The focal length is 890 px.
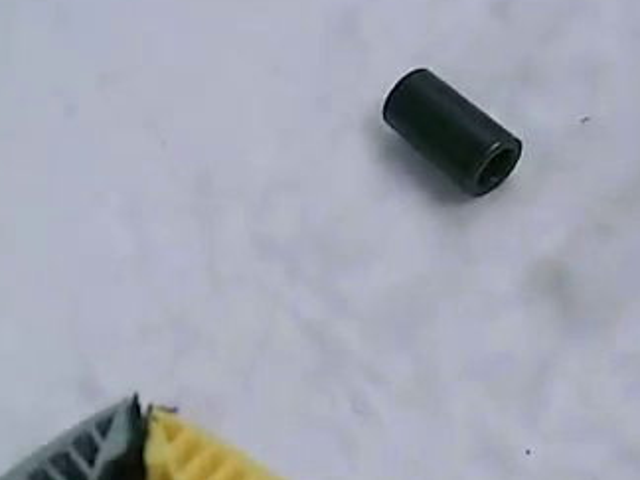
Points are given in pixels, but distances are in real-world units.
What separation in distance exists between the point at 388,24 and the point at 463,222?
0.226 feet

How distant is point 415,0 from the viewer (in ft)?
0.89

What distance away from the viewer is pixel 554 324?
22.0 centimetres

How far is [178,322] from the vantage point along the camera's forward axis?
0.813 ft

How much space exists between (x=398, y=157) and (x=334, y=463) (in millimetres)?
86

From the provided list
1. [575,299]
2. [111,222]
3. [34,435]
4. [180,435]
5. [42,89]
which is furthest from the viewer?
[42,89]

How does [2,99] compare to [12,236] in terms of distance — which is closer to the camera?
[12,236]

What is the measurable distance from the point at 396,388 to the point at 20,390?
0.11m

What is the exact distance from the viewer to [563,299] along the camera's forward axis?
222mm

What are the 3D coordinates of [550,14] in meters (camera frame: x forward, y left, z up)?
(0.255, -0.061, 0.061)

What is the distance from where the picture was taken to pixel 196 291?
251 millimetres

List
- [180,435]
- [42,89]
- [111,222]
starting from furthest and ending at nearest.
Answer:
[42,89] > [111,222] > [180,435]

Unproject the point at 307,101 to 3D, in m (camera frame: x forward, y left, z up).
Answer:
(0.267, 0.004, 0.041)

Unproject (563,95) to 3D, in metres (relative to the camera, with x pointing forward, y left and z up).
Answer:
(0.244, -0.063, 0.037)

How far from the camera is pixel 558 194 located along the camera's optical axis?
0.23m

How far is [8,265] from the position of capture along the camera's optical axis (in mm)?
274

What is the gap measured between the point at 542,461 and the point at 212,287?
9.8 centimetres

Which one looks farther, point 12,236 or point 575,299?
point 12,236

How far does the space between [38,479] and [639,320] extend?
154mm

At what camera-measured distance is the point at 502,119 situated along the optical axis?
24.7 centimetres

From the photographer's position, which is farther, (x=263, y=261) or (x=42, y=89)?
(x=42, y=89)

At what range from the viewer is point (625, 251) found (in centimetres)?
22.3

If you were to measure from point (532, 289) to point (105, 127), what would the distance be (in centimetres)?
14.4
